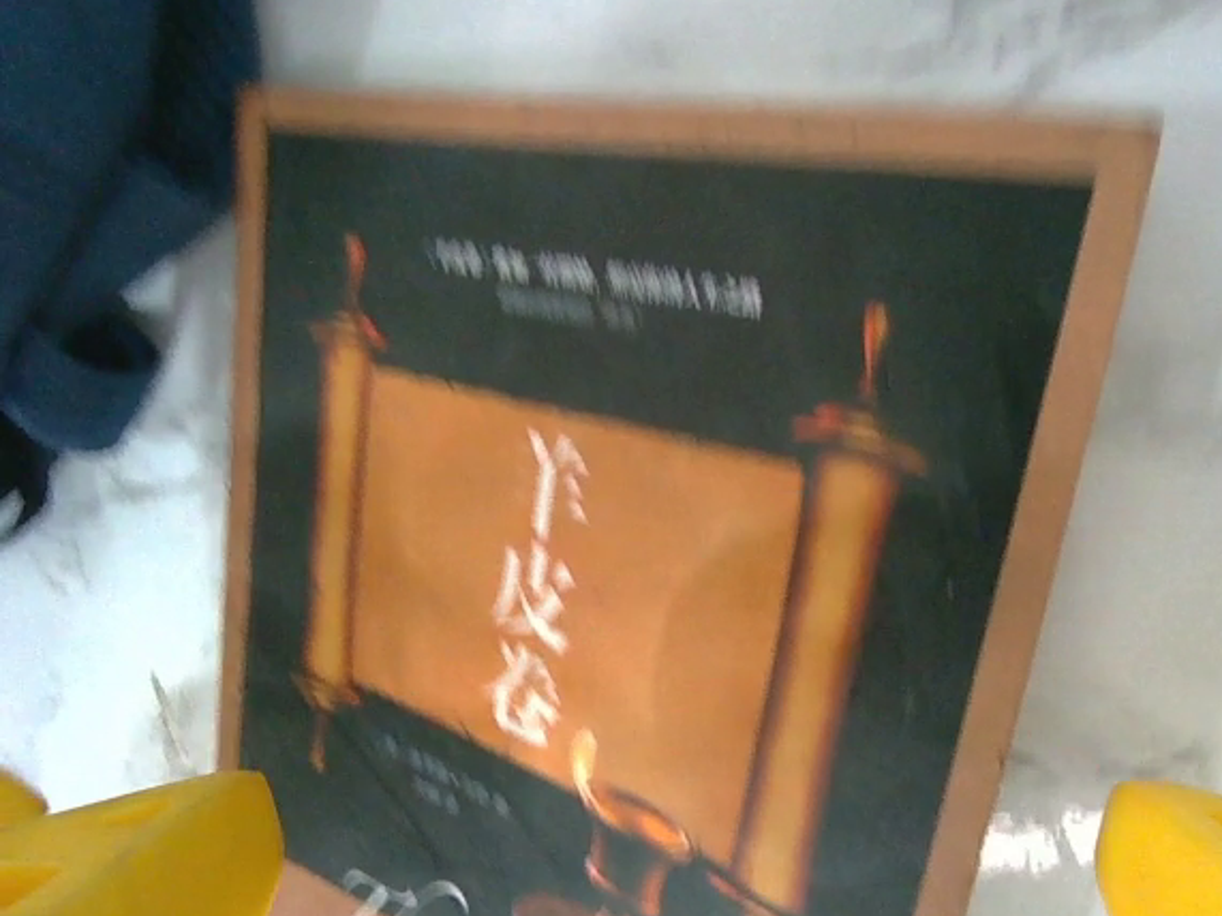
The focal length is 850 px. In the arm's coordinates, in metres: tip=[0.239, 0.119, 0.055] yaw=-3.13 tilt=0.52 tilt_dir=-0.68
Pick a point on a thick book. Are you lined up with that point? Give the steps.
Thick book: pixel (664, 424)
Spot straight below the gripper: (766, 739)
Offset right in the picture ≈ -0.016 m
Offset up in the picture ≈ 0.043 m
Picture right, in the arm's axes = (cos(yaw), sin(yaw)) = (cos(-3.13), sin(-3.13)) = (-1.000, -0.012)
Picture up, in the arm's axes = (-sin(yaw), cos(yaw)) = (0.012, -1.000)
Move = offset right × picture right + offset up × picture up = -0.016 × (-1.000, -0.012) + 0.043 × (0.012, -1.000) = (0.017, -0.043) m
New position = tip + move = (0.239, 0.119) + (0.017, -0.043) = (0.256, 0.076) m
Length of the move = √(0.017² + (-0.043)²) = 0.046 m
Lined up (within 0.02 m)? 0.046 ≥ 0.02, so no
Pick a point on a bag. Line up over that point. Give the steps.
Bag: pixel (125, 71)
Spot straight below the gripper: (766, 739)
Offset right in the picture ≈ -0.104 m
Offset up in the picture ≈ 0.100 m
Picture right, in the arm's axes = (cos(yaw), sin(yaw)) = (cos(-3.13), sin(-3.13)) = (-1.000, -0.012)
Picture up, in the arm's axes = (-sin(yaw), cos(yaw)) = (0.012, -1.000)
Move = offset right × picture right + offset up × picture up = -0.104 × (-1.000, -0.012) + 0.100 × (0.012, -1.000) = (0.105, -0.099) m
New position = tip + move = (0.239, 0.119) + (0.105, -0.099) = (0.344, 0.020) m
Length of the move = √(0.105² + (-0.099)²) = 0.144 m
Lined up to begin with (within 0.02 m)? 0.144 ≥ 0.02, so no
